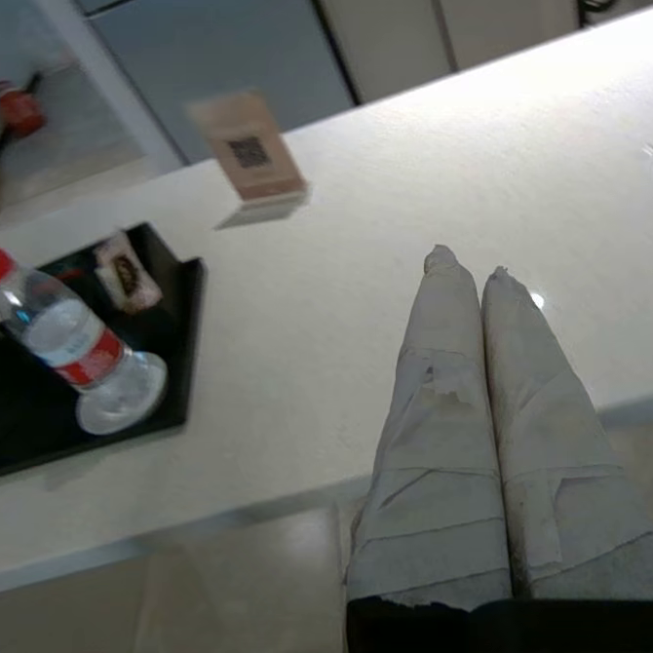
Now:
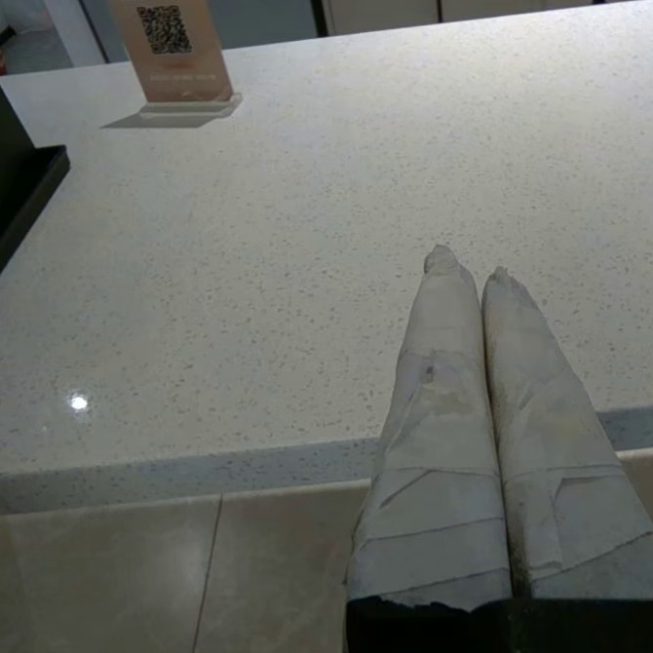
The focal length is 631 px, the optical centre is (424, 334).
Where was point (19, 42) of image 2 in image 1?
[48, 84]
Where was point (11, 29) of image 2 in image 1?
[38, 74]
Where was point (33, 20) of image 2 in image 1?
[55, 61]
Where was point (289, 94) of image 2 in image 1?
[346, 173]
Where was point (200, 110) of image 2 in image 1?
[283, 201]
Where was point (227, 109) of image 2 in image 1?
[304, 198]
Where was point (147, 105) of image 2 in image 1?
[243, 204]
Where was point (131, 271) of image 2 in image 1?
[282, 351]
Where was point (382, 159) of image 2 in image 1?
[431, 227]
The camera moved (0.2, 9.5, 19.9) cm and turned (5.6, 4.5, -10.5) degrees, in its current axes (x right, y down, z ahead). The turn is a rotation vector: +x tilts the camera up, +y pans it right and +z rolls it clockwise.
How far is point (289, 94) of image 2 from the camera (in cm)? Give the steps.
Match in image 1: (346, 173)
Lens distortion: small
Corrected for the turn = (346, 173) rotated by (-5.6, -4.5, 10.5) degrees = (322, 220)
Disparity in y = 220 - 94 = 126 px
Pixels from centre = 220 - 334 = -114 px
Depth = (focal length * move down - pixels from centre * move ahead) / disparity = (631 * 9.5 - (-114) * 19.9) / 126 = (5994.5 - (-2268.6)) / 126 = 8263.1 / 126 = 65.6 cm
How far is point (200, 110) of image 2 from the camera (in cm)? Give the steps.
Match in image 1: (283, 201)
Lens distortion: small
Corrected for the turn = (283, 201) rotated by (-5.6, -4.5, 10.5) degrees = (254, 234)
Disparity in y = 234 - 110 = 124 px
Pixels from centre = 234 - 334 = -100 px
Depth = (focal length * move down - pixels from centre * move ahead) / disparity = (631 * 9.5 - (-100) * 19.9) / 124 = (5994.5 - (-1990)) / 124 = 7984.5 / 124 = 64.4 cm
